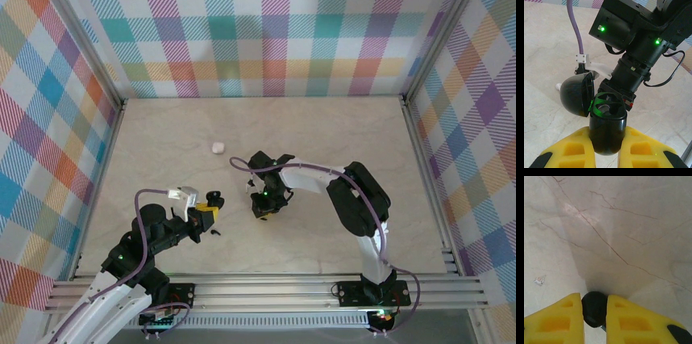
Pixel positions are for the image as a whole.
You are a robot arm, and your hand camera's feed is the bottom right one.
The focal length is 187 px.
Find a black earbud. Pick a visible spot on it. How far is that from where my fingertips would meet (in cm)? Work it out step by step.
Where the fingertips would meet: at (594, 305), depth ≈ 9.3 cm
Black earbud: at (594, 311), depth ≈ 8.6 cm
Ahead = object depth - fingertip depth = 8.6 - 9.3 = -0.7 cm
Right of the fingertips ≈ 0.0 cm
Down from the fingertips ≈ 0.0 cm
Straight-line distance = √(ahead² + right² + down²) = √((-0.7)² + 0.0² + 0.0²) = 0.7 cm
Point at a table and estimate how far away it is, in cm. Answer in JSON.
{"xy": [631, 192], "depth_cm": 6.7}
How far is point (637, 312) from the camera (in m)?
0.072
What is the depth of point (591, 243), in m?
0.083
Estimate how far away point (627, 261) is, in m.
0.080
